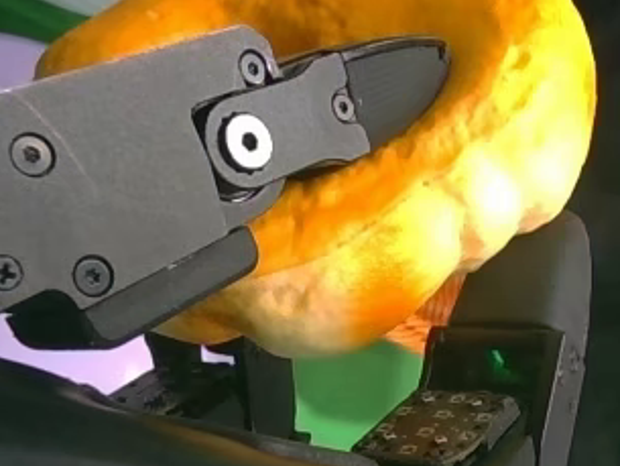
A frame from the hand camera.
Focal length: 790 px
Input: Distance from camera to point (334, 405) minus distance to point (53, 25): what is it? (in m)
Output: 0.117 m
Input: Nearer to camera: point (604, 119), or point (598, 460)?
Output: point (598, 460)
Input: Point (604, 119) to point (53, 25), how far? (in m)
Output: 0.766 m
